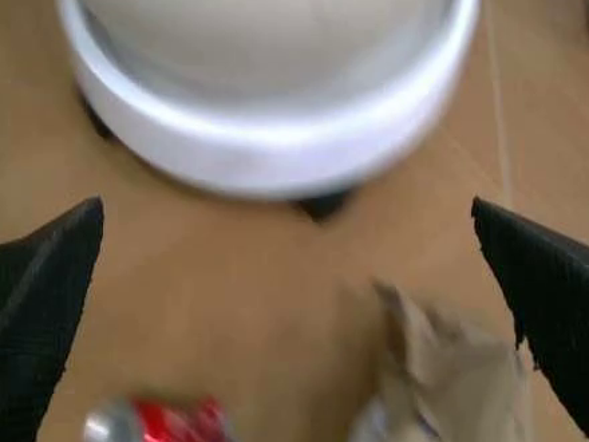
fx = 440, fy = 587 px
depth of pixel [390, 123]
roughly 32.9 cm
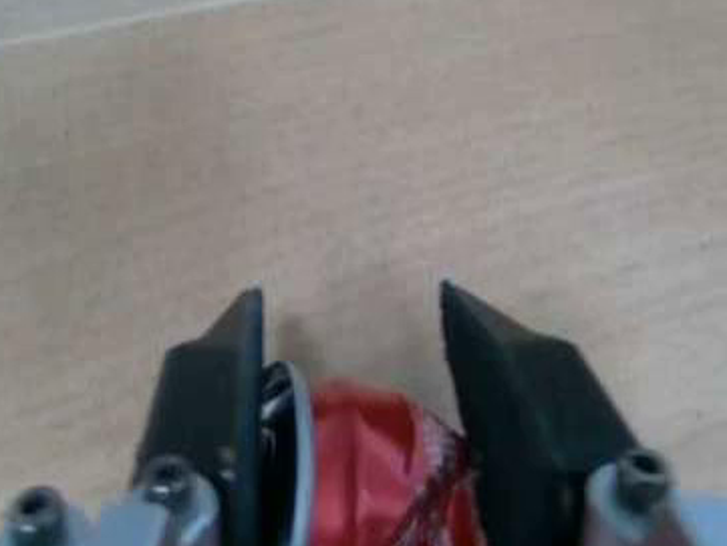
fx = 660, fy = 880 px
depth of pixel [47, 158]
roughly 17.2 cm
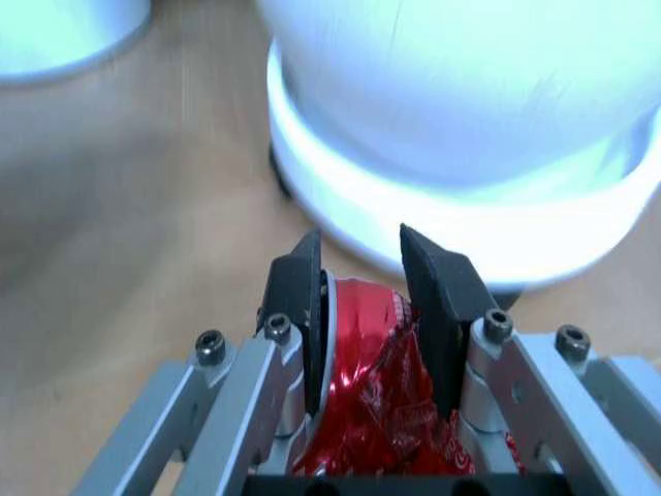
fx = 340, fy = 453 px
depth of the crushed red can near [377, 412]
roughly 10.5 cm
